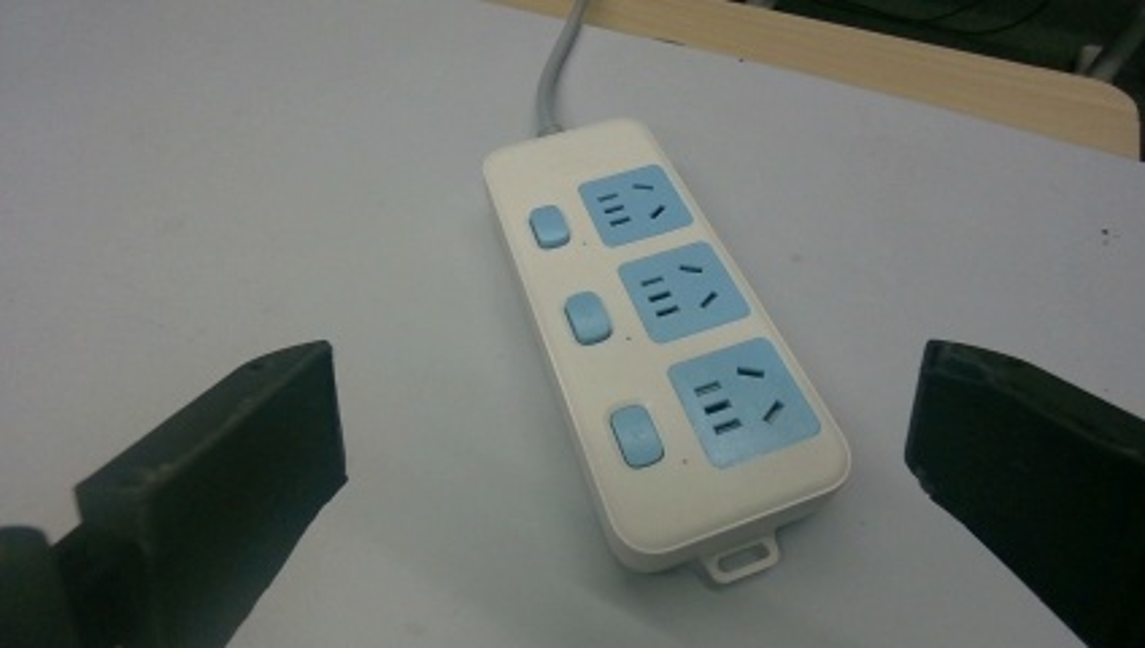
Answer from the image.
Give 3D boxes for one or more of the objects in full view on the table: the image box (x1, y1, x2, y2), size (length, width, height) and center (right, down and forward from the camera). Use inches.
- white power strip: [483, 122, 851, 583], [6.7, 2.8, 1.2], [0.9, -0.1, 8.1] in

